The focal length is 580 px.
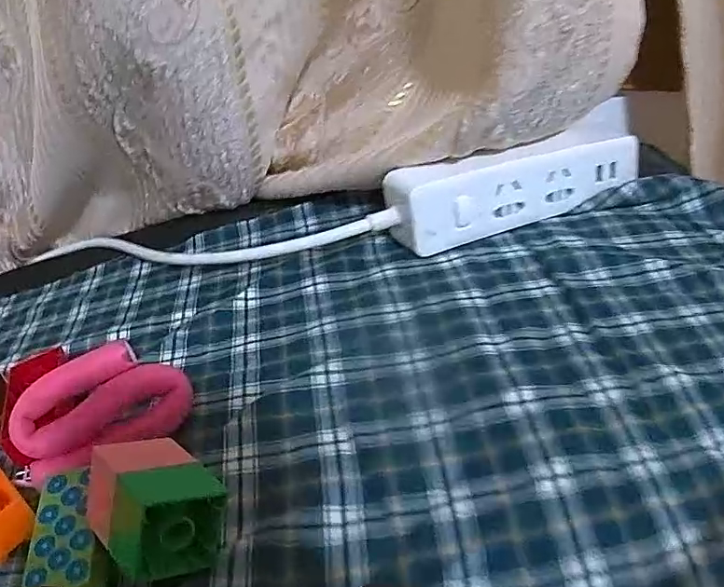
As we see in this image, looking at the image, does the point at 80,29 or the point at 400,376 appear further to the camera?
the point at 80,29

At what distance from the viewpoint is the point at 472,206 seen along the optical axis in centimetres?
32.4

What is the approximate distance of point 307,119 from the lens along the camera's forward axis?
1.247 ft

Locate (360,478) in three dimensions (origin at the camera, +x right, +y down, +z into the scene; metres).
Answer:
(0.000, 0.066, 0.200)

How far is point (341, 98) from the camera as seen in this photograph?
380 millimetres

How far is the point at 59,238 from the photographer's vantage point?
0.409 meters

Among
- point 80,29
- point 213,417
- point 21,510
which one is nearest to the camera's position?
point 21,510

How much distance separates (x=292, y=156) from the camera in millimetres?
381

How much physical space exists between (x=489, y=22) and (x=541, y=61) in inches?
1.27

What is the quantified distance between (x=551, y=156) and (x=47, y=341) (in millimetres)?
331

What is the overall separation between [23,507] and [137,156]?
0.246 meters

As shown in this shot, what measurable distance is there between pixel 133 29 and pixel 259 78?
8.0 centimetres

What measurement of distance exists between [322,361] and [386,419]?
50 millimetres

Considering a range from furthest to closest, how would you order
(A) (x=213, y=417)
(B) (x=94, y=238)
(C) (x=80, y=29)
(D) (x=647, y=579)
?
(B) (x=94, y=238), (C) (x=80, y=29), (A) (x=213, y=417), (D) (x=647, y=579)

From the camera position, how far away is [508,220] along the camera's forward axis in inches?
13.39

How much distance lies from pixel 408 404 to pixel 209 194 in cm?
21.9

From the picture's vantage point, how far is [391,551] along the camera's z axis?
17.1 centimetres

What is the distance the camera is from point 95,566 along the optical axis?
16.3 cm

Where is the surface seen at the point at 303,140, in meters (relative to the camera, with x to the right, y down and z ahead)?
(-0.034, -0.104, 0.379)

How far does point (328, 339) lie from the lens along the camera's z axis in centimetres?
27.2

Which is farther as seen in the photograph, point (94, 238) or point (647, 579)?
point (94, 238)

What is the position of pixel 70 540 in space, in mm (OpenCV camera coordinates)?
(-102, 85, 169)

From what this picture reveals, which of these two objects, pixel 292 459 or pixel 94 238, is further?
pixel 94 238
